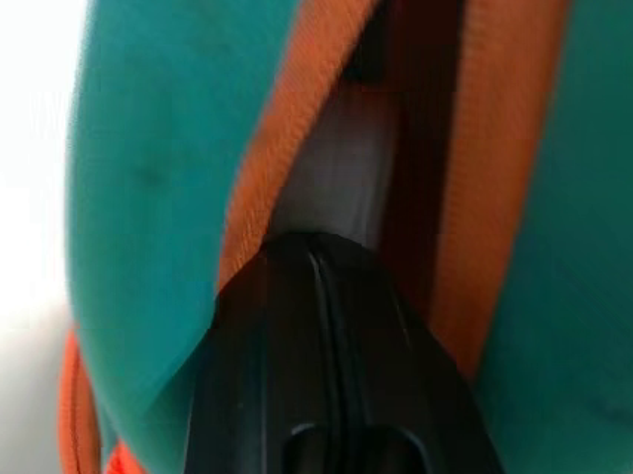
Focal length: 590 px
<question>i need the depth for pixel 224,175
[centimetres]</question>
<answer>6.5</answer>
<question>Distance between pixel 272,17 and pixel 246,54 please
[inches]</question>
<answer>0.2</answer>
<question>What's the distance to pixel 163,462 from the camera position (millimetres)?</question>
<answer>77</answer>
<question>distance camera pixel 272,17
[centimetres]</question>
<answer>6.0</answer>
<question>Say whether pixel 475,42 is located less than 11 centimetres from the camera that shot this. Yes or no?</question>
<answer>yes</answer>
